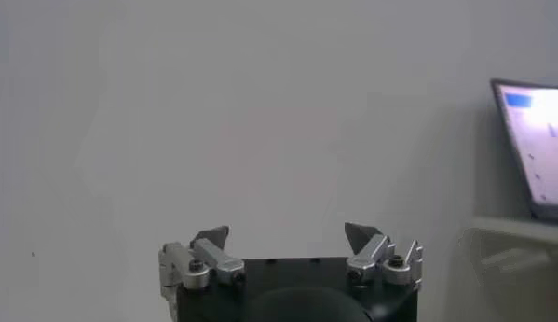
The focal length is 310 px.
Prompt: In this picture, how far from the camera is point (238, 130) in cm?
Response: It's about 52 cm away.

Prompt: Could you estimate how far point (483, 172) is from the camera in cm?
Response: I'd estimate 56 cm.

Prompt: i need the depth for point (238, 11)
Report lengths in cm.
Response: Looks like 54 cm.

Prompt: From the camera's point of view, is point (537, 114) more than 110 cm away?
Response: no

Prompt: Could you figure out which of point (555, 113) and point (383, 309) is farther away?
Response: Looks like point (555, 113).

Prompt: I want to know how far point (306, 300) is from the camera. Report lengths in cm.
Response: About 12 cm from the camera.

